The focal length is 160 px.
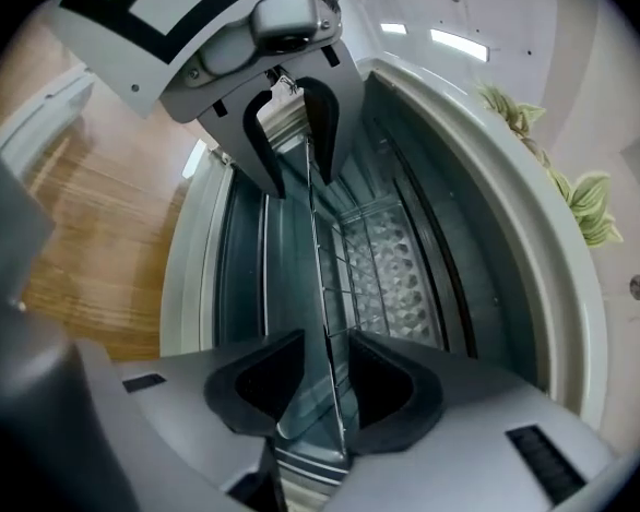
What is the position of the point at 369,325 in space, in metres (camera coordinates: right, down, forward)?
(0.086, 0.123, 0.268)

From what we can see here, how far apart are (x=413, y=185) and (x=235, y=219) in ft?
0.642

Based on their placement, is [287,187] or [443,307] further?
[287,187]

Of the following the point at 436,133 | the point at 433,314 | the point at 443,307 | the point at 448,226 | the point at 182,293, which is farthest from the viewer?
the point at 433,314

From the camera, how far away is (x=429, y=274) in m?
0.201

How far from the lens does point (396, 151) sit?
132mm

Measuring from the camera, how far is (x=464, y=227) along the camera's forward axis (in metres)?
0.070

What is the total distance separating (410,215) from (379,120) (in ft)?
0.485

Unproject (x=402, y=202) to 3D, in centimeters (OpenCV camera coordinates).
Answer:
(13.8, -9.0, 24.9)

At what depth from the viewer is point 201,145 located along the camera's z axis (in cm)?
17.3

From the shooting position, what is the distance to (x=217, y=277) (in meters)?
0.153

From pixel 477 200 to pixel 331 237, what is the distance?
0.280 metres

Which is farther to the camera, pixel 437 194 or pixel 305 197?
pixel 305 197

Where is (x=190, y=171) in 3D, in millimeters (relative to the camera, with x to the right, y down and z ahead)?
(-159, -102, 160)

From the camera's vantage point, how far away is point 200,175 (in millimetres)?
159

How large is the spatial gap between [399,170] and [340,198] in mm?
112

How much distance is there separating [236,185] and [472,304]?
0.269 m

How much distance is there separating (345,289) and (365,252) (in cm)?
8.1

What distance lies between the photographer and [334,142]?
10.5 cm

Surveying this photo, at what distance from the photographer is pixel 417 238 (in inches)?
8.85

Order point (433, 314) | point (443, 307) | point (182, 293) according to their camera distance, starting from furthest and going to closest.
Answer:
point (433, 314) → point (443, 307) → point (182, 293)

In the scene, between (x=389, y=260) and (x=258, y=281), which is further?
(x=389, y=260)

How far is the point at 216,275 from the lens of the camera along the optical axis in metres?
0.153
